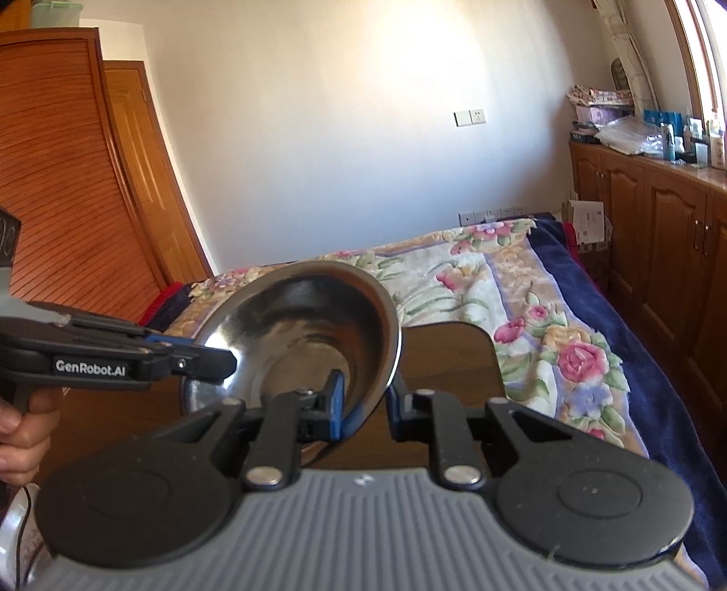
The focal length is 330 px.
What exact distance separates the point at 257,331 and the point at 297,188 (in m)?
1.960

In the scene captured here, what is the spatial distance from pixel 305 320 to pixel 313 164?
191.2 cm

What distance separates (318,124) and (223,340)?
190.7 centimetres

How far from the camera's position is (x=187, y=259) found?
83.05 inches

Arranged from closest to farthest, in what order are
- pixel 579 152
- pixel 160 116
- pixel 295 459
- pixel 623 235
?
pixel 295 459 < pixel 623 235 < pixel 579 152 < pixel 160 116

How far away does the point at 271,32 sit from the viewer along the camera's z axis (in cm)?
149.3

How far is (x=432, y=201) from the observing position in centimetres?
191.0

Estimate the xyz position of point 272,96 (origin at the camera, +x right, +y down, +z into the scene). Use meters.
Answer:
(-0.574, -1.220, 1.708)

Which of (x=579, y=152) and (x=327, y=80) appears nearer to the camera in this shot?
(x=579, y=152)

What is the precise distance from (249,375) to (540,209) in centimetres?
205.1

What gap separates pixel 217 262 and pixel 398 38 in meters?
1.965

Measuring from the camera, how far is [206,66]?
5.304 ft

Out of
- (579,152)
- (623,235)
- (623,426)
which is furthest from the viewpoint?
(579,152)

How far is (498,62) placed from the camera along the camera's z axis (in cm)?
142.8

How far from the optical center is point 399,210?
197.1 centimetres

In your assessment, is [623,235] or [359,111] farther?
[359,111]

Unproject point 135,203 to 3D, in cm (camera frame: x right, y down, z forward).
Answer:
(-95.5, -38.9, 110.4)

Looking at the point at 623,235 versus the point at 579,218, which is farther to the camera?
the point at 579,218

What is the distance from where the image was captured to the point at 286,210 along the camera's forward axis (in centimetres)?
206.6

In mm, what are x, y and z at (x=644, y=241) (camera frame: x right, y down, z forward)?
(1157, -239, 1037)

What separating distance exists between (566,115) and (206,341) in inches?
82.91

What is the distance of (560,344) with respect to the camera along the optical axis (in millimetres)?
614

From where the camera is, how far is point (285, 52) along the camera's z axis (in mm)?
1556
